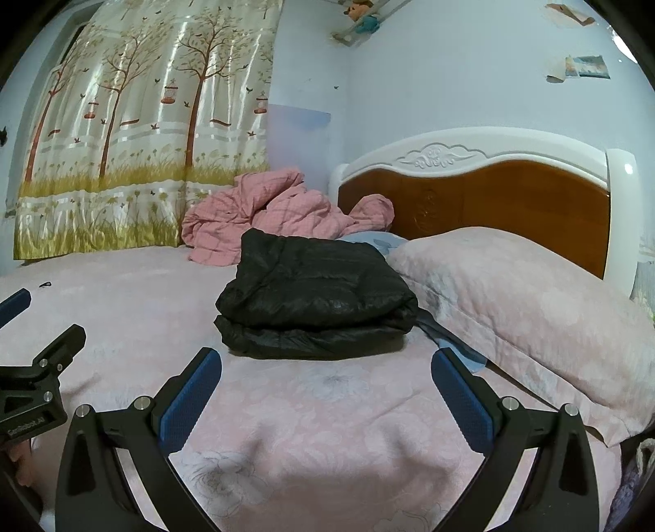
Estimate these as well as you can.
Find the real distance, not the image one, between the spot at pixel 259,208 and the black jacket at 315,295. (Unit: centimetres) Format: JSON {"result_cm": 70.1}
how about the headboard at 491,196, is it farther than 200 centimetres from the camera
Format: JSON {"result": false}
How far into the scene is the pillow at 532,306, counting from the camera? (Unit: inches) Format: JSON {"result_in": 9.4}
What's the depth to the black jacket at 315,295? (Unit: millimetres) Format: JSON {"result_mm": 328}
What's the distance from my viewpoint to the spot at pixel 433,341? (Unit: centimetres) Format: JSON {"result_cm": 37.2}
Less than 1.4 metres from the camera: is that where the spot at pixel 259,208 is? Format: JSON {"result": true}
